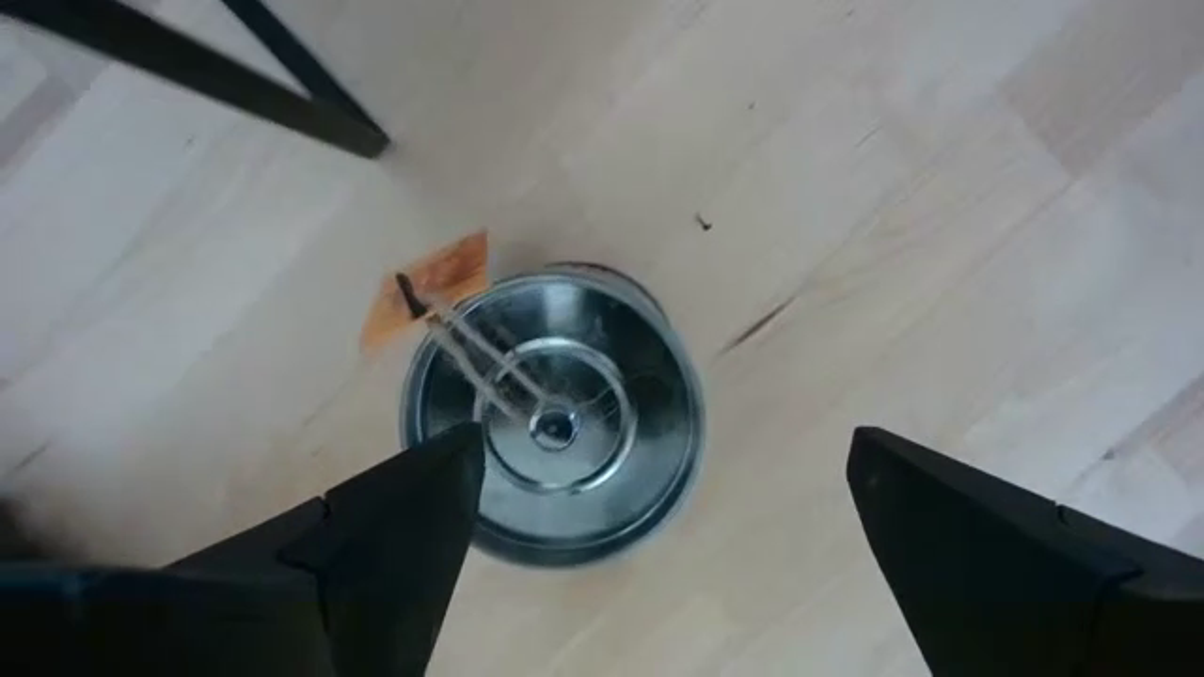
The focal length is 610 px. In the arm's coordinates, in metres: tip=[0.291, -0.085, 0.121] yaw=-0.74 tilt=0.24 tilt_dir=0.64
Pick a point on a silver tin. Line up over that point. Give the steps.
Silver tin: pixel (548, 439)
Going straight down, the gripper lands at: (638, 396)
Gap right in the picture ≈ -0.024 m
Gap up in the picture ≈ -0.011 m
Picture right, in the arm's axes = (cos(yaw), sin(yaw)) = (cos(-0.74), sin(-0.74)) = (0.738, -0.674)
Picture up, in the arm's axes = (-sin(yaw), cos(yaw)) = (0.674, 0.738)
Move = gap right × picture right + gap up × picture up = -0.024 × (0.738, -0.674) + (-0.011) × (0.674, 0.738) = (-0.025, 0.008) m
Target = tip + move = (0.291, -0.085) + (-0.025, 0.008) = (0.266, -0.077) m
Distance to move = √((-0.025)² + 0.008²) = 0.026 m
Already lined up (within 0.02 m)? 0.026 ≥ 0.02, so no
